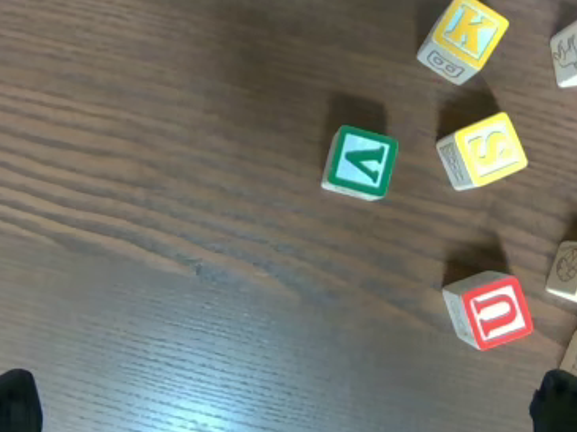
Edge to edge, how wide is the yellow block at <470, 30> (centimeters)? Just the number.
3.1
